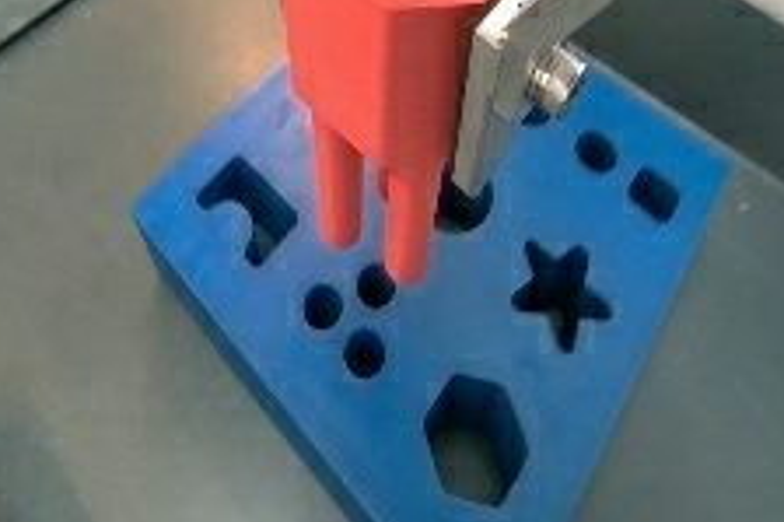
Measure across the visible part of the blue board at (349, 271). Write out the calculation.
True span ≈ 23.7 cm
Endpoints: (159, 183), (623, 398)
Apparent span = √((623 − 159)² + (398 − 183)²) = 511 px
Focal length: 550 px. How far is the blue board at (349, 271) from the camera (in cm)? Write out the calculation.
Depth = focal length × true span / apparent span = 550 × 23.7 / 511 = 25.5 cm
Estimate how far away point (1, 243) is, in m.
0.333
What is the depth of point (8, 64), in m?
0.404
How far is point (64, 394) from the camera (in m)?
0.289
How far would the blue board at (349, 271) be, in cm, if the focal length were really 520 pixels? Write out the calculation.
Depth = focal length × true span / apparent span = 520 × 23.7 / 511 = 24.1 cm
